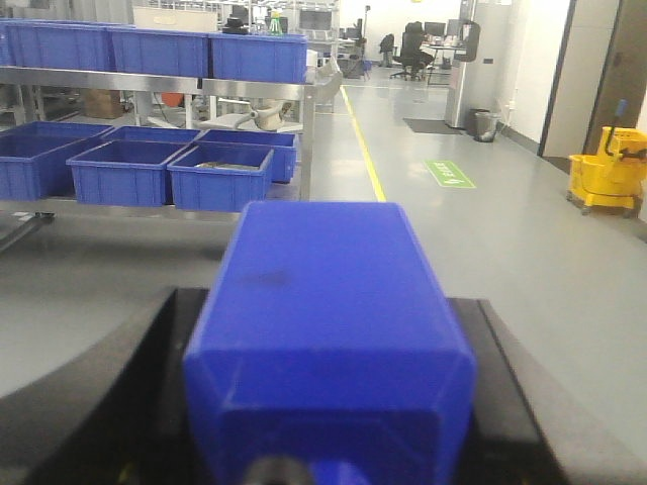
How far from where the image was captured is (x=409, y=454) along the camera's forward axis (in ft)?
0.23

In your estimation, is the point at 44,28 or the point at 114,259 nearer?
the point at 44,28

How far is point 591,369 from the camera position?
5.670 ft

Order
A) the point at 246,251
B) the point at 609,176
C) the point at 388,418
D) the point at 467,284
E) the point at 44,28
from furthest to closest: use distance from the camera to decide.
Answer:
1. the point at 609,176
2. the point at 467,284
3. the point at 44,28
4. the point at 246,251
5. the point at 388,418

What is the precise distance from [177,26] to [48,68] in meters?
0.48

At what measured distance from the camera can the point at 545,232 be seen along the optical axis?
110.79 inches

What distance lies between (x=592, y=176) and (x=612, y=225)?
33.4 centimetres

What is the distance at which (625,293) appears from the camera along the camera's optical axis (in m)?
2.23

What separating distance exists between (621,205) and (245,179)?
2.53 m

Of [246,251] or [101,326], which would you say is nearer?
[246,251]

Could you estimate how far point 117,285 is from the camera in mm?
2066

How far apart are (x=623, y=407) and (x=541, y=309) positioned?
1.797 ft

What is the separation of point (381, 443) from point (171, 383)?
0.128 feet

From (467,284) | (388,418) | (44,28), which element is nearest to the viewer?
(388,418)

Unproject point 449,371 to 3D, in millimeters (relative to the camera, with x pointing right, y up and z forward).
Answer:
(19, -21, 70)

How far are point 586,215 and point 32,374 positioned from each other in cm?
302.2

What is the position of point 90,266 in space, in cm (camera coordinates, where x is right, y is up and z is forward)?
(-95.2, -19.9, 220.5)

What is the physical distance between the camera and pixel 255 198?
70.76 inches

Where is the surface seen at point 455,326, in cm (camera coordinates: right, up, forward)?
(2.2, -1.6, 7.8)

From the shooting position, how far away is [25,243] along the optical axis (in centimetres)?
238.2

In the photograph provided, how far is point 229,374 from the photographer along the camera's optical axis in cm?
7.0

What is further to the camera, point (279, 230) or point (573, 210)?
point (573, 210)

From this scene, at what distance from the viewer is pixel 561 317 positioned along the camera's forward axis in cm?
202.2
